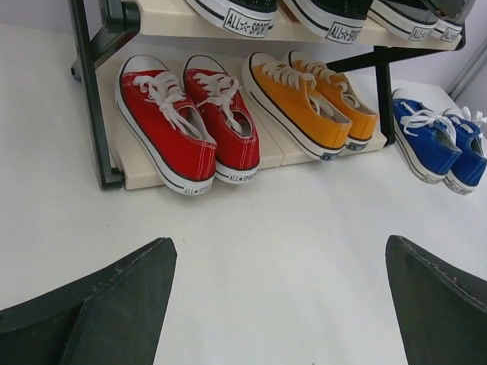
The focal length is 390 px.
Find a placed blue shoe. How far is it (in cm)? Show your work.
Location: (426, 135)
Edge pixels: (398, 145), (449, 120)
Span in the image = sqrt((449 - 398)^2 + (145 - 120)^2) = 57 px
Real span ≈ 10.4 cm
Depth = focal length * real span / span in the image = 390 * 10.4 / 57 = 71.2 cm
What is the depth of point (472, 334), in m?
0.081
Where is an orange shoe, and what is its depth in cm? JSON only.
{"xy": [333, 85], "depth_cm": 64.2}
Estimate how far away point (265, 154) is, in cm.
57.0
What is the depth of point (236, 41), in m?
0.752
